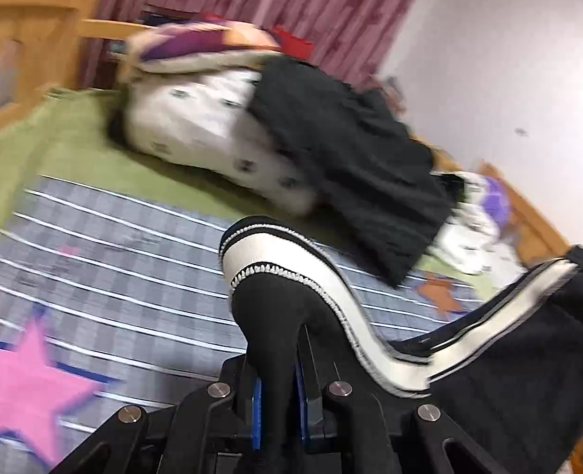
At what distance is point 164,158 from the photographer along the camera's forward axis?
1.682ft

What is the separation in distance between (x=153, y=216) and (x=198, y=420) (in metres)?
0.368

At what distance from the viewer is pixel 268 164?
1.709 ft

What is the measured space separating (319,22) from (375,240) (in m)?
2.137

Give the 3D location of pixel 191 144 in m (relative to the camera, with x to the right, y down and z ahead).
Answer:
(-0.174, -0.166, 0.475)

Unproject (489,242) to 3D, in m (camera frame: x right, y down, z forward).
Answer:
(0.866, 0.008, 1.053)

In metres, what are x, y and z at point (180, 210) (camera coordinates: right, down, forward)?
(-0.162, -0.040, 0.405)

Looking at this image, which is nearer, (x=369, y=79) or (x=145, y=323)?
(x=145, y=323)

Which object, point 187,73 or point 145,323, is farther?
point 187,73

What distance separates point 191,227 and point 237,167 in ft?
0.534

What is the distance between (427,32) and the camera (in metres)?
1.954

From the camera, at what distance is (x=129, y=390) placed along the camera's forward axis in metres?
0.207

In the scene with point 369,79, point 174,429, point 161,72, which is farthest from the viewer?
point 369,79

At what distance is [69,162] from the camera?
409mm

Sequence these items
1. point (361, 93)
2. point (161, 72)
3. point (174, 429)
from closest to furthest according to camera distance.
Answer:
point (174, 429)
point (161, 72)
point (361, 93)

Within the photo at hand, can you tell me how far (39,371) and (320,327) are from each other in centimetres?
26.2

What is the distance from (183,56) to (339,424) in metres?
0.577

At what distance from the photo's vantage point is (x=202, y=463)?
47 millimetres

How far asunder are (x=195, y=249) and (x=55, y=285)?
198mm

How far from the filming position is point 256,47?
0.517 metres

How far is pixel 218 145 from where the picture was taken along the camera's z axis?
479 mm

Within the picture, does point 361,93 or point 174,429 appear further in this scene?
point 361,93

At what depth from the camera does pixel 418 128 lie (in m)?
1.998
